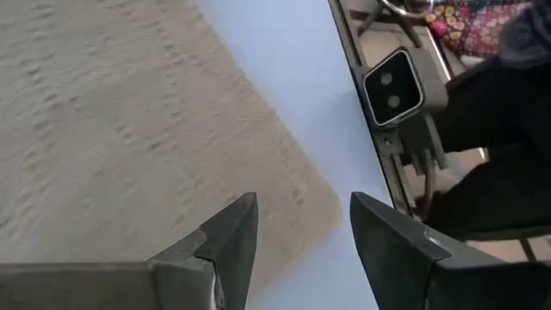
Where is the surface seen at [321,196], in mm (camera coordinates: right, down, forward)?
(30, 26, 189)

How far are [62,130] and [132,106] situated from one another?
36mm

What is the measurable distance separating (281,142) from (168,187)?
0.255ft

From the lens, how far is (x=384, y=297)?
0.262 ft

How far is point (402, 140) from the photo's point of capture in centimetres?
21.1

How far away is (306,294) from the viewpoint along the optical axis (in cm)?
16.3

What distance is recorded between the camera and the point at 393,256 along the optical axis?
0.242 ft

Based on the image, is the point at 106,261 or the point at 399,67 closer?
the point at 106,261

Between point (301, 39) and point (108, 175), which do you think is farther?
point (301, 39)

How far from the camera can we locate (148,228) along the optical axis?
14.2 centimetres

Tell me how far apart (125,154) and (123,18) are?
91mm

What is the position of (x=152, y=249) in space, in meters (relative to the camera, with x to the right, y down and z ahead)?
(-0.063, 0.046, 0.140)

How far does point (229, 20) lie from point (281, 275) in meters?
0.181

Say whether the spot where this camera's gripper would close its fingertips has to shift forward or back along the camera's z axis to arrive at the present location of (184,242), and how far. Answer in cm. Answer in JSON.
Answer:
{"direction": "back", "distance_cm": 4.2}

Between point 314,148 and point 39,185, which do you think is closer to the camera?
point 39,185

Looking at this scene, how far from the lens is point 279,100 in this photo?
20.1 cm

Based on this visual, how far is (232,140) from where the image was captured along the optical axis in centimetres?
17.7

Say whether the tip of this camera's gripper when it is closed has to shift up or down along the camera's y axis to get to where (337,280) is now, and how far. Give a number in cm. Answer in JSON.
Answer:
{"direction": "down", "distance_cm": 5.7}

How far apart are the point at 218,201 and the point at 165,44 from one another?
0.354 feet

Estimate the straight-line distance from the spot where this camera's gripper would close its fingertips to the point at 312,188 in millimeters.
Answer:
80

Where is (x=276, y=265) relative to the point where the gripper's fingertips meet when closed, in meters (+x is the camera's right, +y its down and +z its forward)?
(-0.011, 0.044, 0.053)

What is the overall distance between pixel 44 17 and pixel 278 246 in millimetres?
186

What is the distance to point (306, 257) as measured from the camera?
171 mm

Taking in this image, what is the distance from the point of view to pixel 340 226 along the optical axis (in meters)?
0.187

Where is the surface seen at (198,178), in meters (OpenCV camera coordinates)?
(-0.046, 0.012, 0.161)
